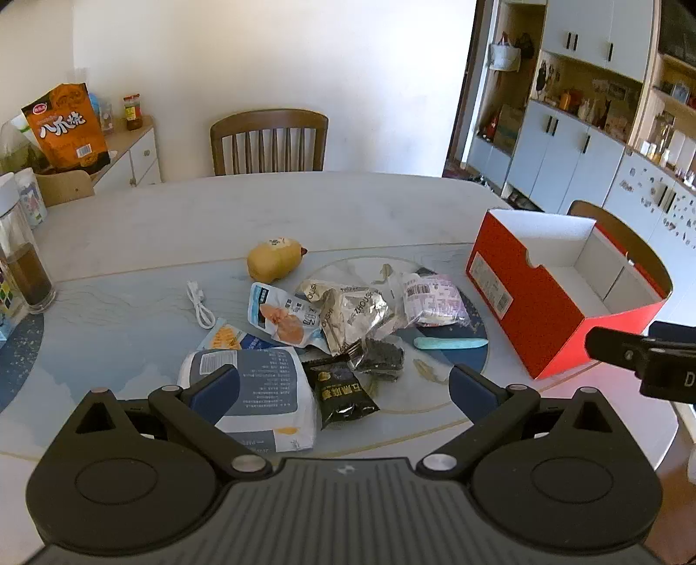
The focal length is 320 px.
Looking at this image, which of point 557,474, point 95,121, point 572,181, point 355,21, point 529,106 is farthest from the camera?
point 529,106

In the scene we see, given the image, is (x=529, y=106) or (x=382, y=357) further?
(x=529, y=106)

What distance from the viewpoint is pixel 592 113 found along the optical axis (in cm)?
169.1

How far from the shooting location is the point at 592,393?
74mm

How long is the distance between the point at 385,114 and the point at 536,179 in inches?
65.86

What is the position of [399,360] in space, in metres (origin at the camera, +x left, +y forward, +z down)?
(-0.054, 0.314, 0.072)

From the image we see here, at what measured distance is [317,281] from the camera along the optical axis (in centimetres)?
36.6

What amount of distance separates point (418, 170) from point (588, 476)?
5.128 ft

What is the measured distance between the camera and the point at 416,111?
1.247 m

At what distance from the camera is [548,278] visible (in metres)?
0.309

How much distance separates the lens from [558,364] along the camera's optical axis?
320 millimetres

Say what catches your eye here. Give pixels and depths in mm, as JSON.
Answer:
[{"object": "snack packets", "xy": [348, 313], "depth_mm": 339}]

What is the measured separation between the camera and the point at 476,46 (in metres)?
2.328

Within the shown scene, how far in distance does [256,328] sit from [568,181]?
243.4 centimetres

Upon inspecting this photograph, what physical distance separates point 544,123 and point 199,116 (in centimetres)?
238.6

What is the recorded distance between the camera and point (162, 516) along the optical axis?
1.51 inches

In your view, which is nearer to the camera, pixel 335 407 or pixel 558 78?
pixel 335 407

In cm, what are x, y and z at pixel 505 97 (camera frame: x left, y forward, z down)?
(-154.2, 244.3, -183.1)
